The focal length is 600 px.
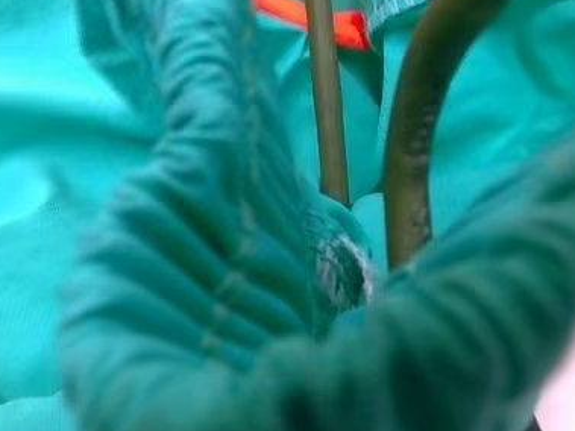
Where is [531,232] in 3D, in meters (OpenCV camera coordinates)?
(0.035, 0.002, 0.087)

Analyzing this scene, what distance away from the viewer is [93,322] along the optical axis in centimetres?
7.6

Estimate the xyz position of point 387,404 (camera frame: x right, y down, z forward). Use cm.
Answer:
(1.0, 1.9, 6.3)

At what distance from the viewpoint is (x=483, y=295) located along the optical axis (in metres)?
0.082

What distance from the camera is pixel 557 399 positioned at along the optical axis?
137 millimetres

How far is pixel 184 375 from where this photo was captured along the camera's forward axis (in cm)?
6.9

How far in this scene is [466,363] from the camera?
0.080m

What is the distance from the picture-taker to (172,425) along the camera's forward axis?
0.188 feet

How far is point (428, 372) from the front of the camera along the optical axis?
73 mm

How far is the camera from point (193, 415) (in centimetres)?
5.8

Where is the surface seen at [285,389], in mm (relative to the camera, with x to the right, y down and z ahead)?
(0, 16, 58)

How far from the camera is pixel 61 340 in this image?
0.071 metres
